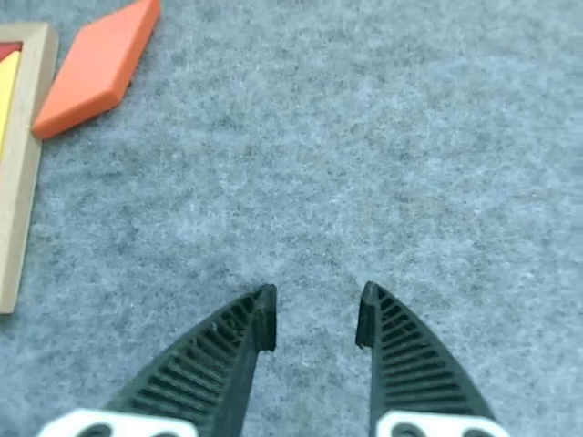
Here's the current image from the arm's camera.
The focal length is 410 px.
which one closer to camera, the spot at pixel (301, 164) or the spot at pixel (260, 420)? The spot at pixel (260, 420) is closer to the camera.
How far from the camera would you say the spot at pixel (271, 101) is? The spot at pixel (271, 101) sits about 17 cm away.
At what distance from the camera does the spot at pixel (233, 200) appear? The camera is 16 cm from the spot at pixel (233, 200).
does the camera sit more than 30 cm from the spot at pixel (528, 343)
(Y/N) N
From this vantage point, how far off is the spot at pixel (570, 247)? About 15 cm from the camera.
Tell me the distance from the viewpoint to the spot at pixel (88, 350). Close to 14 cm.
